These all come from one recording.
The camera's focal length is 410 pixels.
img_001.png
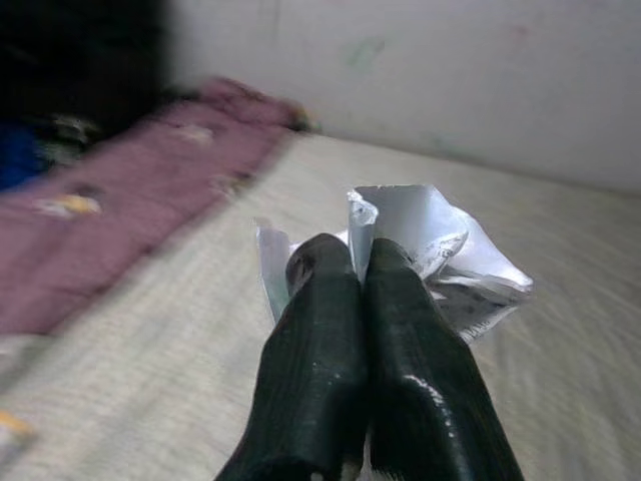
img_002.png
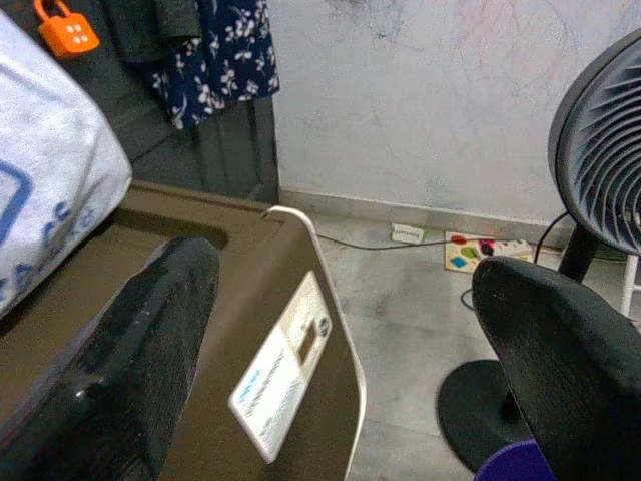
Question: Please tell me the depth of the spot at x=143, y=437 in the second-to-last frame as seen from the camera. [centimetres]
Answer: 47 centimeters

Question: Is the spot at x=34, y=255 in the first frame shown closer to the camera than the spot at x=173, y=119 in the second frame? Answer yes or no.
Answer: Yes

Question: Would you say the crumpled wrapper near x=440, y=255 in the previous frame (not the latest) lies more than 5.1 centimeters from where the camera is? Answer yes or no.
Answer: Yes

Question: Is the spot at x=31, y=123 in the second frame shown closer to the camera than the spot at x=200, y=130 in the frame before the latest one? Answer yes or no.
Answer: Yes

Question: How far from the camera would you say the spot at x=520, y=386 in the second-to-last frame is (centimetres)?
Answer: 58 centimeters

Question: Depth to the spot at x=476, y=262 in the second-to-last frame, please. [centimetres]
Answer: 11 centimeters

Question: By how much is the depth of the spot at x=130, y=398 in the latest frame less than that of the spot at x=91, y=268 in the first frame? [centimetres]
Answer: 61 centimeters

